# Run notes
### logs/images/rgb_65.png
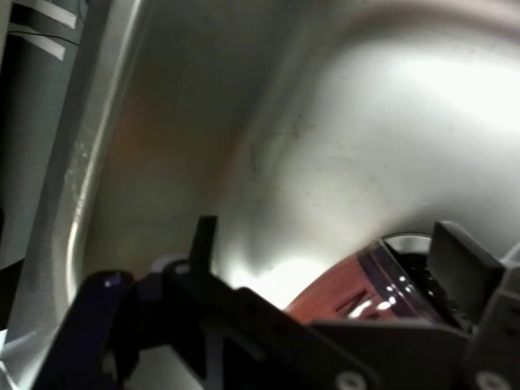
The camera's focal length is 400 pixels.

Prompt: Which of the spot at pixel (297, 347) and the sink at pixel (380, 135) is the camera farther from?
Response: The sink at pixel (380, 135), I'd say.

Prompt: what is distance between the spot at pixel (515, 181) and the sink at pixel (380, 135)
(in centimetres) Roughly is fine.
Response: I'd say 9cm.

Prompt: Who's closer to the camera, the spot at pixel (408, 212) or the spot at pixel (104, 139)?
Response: Closer: the spot at pixel (104, 139)

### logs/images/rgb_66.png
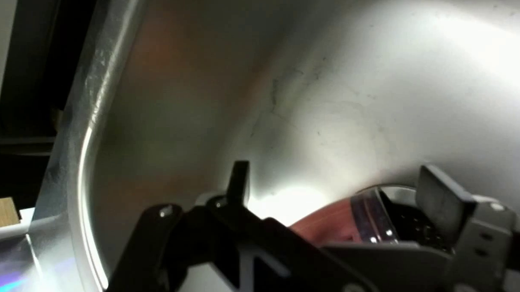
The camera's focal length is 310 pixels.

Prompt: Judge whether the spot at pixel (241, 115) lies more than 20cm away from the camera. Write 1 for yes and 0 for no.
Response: 1

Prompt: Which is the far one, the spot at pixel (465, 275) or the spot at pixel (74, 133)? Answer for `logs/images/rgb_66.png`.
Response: The spot at pixel (74, 133) is deeper.

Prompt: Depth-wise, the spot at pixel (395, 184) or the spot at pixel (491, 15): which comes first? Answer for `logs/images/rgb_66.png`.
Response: The spot at pixel (491, 15) sits closer.

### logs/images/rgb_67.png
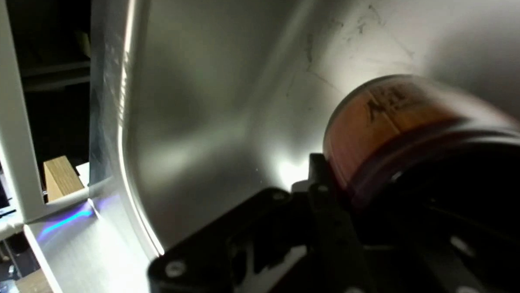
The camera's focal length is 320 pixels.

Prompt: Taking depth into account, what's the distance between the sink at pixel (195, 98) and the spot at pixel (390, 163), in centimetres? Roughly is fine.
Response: Just about 18cm.

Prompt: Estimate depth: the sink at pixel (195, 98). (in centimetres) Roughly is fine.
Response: The depth is 25cm.

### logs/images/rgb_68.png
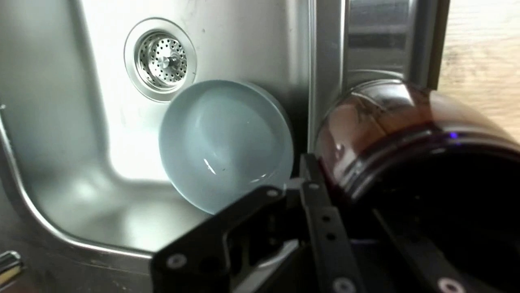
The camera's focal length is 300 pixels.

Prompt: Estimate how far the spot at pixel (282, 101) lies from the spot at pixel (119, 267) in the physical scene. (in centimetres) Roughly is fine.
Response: 29cm

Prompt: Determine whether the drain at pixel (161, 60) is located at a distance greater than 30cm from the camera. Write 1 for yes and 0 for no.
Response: 1

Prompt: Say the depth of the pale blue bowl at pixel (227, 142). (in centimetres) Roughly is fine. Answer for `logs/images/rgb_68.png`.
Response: 43cm or so.

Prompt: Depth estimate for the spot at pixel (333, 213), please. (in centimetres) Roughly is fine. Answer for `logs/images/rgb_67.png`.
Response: Depth: 10cm.

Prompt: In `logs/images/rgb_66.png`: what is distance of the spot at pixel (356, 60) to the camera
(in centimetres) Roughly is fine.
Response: 25cm.

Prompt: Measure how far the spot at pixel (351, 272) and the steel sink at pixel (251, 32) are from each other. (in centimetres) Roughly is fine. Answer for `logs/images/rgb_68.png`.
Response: About 36cm.

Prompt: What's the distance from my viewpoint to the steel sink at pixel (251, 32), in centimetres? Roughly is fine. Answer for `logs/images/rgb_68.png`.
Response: That's 38cm.

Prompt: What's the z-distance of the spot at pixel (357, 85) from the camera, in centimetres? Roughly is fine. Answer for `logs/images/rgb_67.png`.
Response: I'd say 25cm.

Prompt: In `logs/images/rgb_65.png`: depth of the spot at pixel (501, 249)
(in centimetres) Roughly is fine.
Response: 28cm, roughly.

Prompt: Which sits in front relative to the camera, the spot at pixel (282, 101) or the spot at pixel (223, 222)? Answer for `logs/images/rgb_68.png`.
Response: The spot at pixel (223, 222), I think.

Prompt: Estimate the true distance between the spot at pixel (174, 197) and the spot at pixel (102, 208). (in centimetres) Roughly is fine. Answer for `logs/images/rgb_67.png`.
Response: 13cm

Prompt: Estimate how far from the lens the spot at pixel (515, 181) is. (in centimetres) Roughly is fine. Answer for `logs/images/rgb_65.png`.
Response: About 27cm.

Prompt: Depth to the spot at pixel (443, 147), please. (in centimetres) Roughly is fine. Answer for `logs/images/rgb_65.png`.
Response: About 29cm.

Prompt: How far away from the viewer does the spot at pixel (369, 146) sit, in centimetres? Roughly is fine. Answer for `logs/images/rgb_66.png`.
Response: Its depth is about 26cm.

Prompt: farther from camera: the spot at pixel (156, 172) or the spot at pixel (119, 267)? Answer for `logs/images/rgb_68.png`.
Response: It would be the spot at pixel (156, 172).

